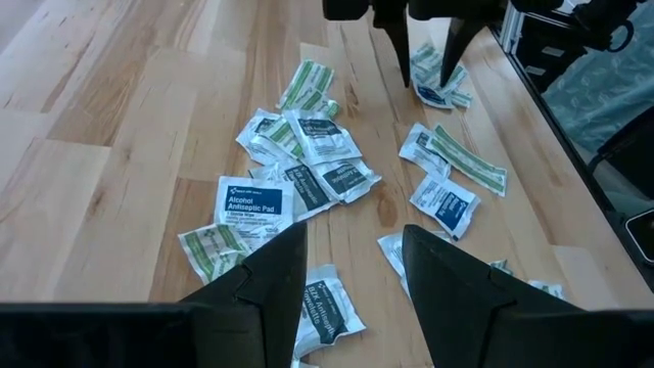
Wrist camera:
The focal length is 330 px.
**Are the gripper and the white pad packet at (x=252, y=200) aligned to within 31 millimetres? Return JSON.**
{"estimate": false}

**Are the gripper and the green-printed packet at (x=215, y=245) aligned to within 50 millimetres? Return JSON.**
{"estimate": false}

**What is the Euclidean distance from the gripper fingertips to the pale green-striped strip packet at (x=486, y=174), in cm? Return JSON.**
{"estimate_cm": 25.2}

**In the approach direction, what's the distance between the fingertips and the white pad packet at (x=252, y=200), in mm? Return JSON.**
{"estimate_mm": 112}

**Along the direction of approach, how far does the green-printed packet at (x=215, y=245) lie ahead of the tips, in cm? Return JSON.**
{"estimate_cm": 7.1}

